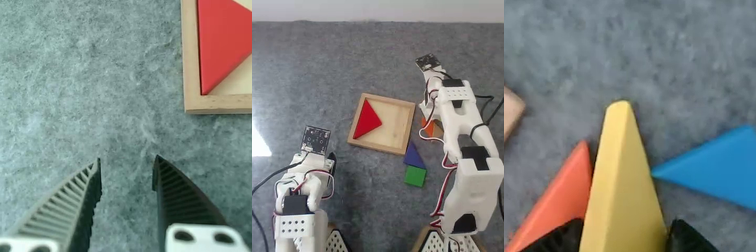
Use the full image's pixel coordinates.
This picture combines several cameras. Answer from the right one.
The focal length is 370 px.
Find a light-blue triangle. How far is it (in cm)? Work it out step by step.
Pixel: (727, 178)
Opposite edges: (717, 197), (741, 126)
Apparent span = √((741 - 717)² + (197 - 126)²) = 75 px
Real span ≈ 2.4 cm
Depth = focal length · real span / apparent span = 370 · 2.4 / 75 = 11.8 cm
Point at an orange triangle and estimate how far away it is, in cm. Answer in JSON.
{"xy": [557, 202], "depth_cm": 12.1}
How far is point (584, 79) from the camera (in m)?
0.118
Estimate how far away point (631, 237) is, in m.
0.112
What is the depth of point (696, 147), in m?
0.125
